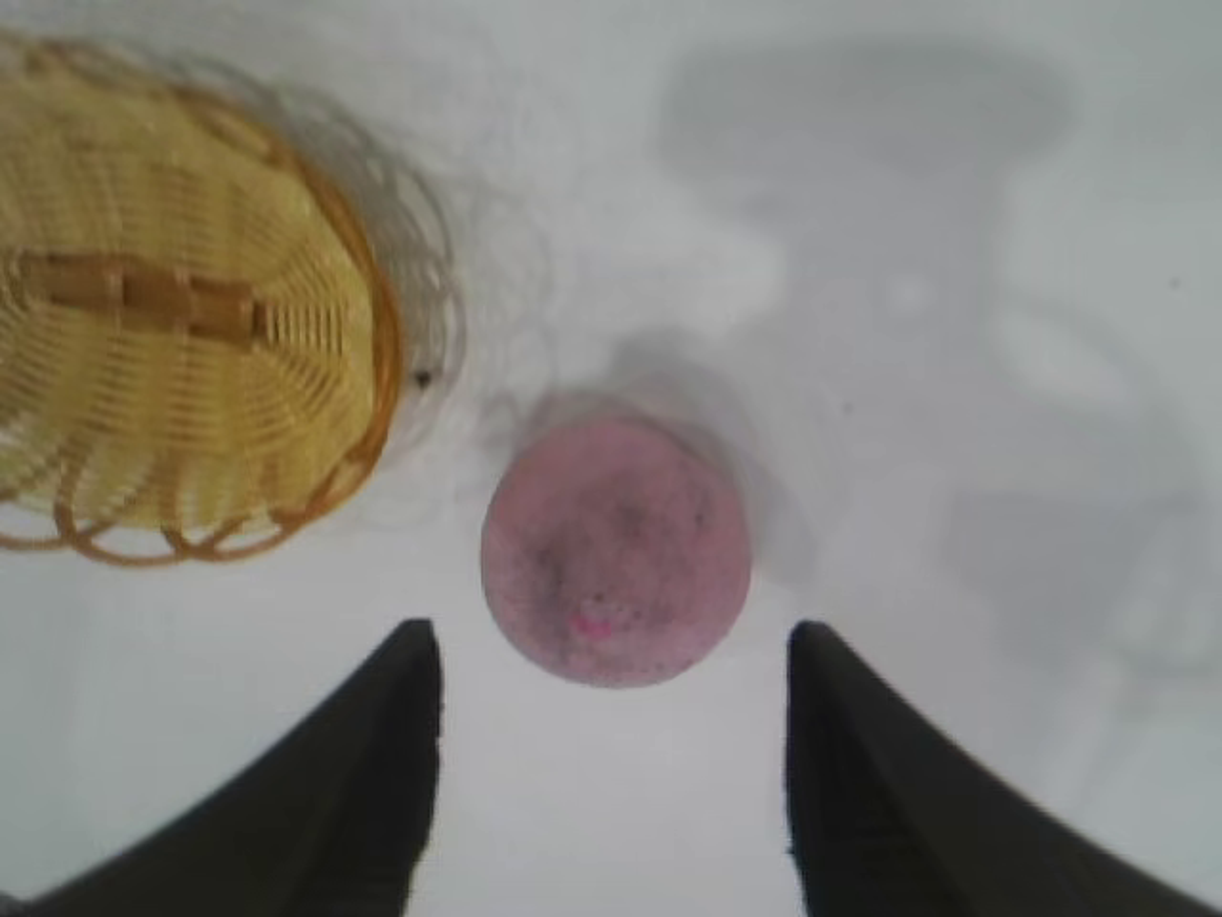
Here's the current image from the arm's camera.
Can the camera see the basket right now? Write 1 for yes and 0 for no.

1

